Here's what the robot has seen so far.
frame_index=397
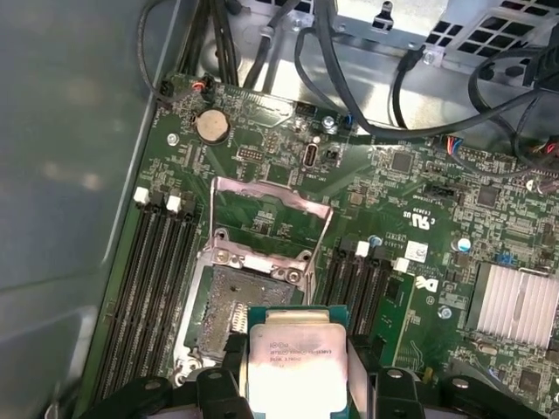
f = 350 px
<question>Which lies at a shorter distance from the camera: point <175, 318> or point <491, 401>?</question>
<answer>point <491, 401></answer>
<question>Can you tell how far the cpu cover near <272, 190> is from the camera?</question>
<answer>0.220 m</answer>
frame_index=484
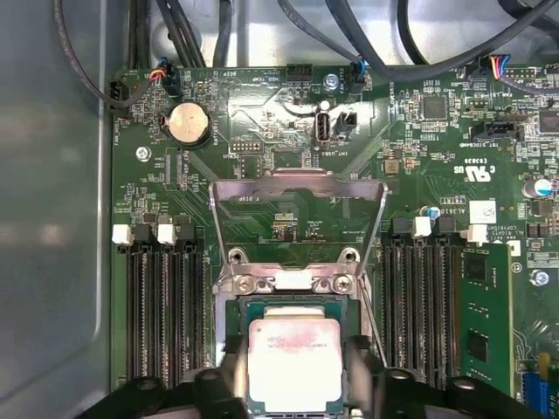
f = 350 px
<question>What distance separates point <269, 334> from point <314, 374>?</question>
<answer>0.027 m</answer>
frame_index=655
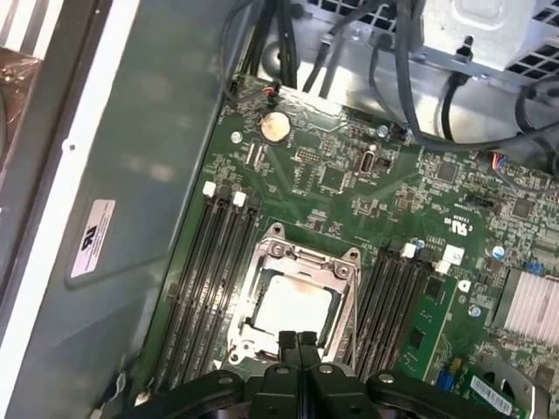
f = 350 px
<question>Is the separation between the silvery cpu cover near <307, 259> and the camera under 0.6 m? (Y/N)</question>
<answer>Y</answer>
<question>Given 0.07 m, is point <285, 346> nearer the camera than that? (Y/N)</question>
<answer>N</answer>
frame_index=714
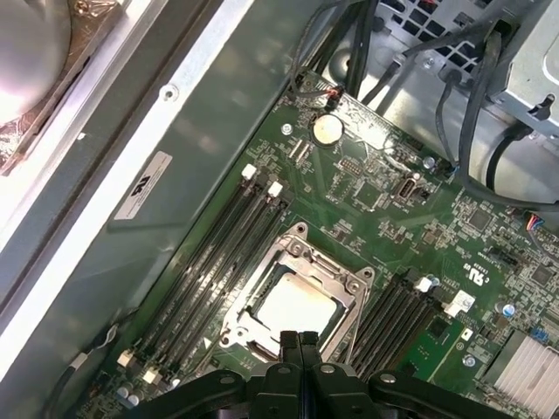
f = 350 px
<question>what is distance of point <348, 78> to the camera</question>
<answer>0.249 m</answer>
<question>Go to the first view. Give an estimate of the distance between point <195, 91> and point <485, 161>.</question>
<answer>0.192 m</answer>
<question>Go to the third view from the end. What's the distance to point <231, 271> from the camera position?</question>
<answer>0.168 m</answer>
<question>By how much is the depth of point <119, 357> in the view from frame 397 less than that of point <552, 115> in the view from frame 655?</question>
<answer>0.036 m</answer>
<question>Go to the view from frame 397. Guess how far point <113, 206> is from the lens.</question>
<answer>0.209 m</answer>
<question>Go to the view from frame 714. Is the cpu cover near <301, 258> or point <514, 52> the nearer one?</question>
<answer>point <514, 52></answer>
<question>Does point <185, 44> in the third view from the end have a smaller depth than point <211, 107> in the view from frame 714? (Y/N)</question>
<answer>N</answer>
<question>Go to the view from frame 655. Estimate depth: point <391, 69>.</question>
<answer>0.253 m</answer>
